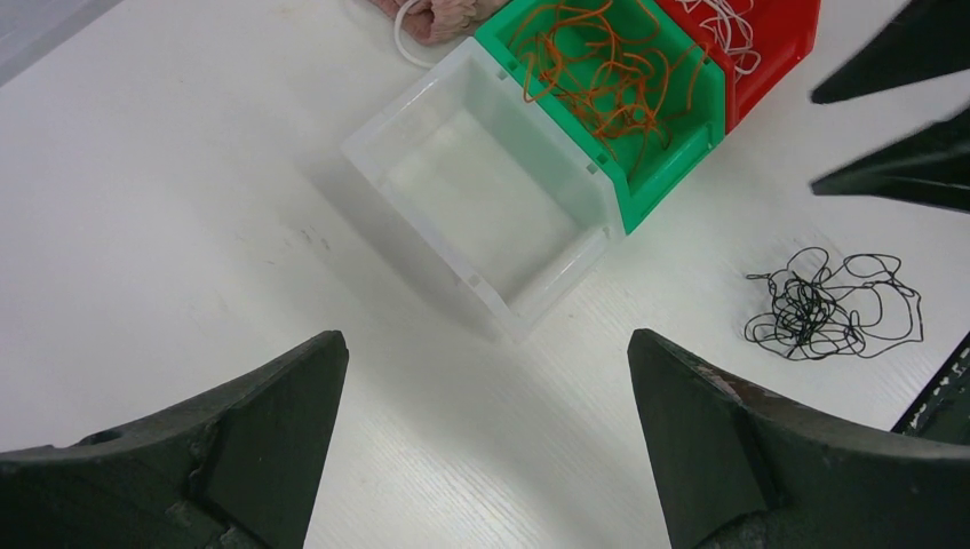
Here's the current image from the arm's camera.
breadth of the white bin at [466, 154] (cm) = 12
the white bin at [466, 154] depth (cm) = 41
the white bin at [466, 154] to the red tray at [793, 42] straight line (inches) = 11
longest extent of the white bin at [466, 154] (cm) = 18
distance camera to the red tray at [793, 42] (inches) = 16
